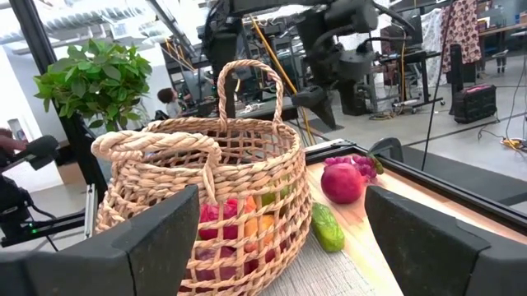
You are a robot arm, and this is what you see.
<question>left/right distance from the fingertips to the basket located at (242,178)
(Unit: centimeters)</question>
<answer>The left-right offset of the basket located at (242,178) with respect to the end effector is 3.0 cm left.</answer>
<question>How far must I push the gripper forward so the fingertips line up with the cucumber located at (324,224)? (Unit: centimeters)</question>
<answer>Looking down the gripper's axis, the fingertips are behind the cucumber located at (324,224) by 24.4 cm.</answer>
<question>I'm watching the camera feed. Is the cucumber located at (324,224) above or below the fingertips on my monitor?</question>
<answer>The cucumber located at (324,224) appears below the fingertips in the image.</answer>
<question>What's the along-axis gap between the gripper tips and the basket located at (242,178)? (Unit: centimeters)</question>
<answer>The forward offset of the basket located at (242,178) from the gripper's fingertips along the approach axis is 13.1 cm.</answer>
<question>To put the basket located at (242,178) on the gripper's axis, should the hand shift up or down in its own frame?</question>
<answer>For pointing at the basket located at (242,178), the required vertical shift in the gripper's own frame is down.</answer>
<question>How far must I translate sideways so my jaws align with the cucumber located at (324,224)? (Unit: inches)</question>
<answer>I need to move sideways to line up with the cucumber located at (324,224), and the move is 3.3 in right.</answer>
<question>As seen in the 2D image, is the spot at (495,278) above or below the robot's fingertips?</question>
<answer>The spot at (495,278) appears below the robot's fingertips in the 2D image.</answer>
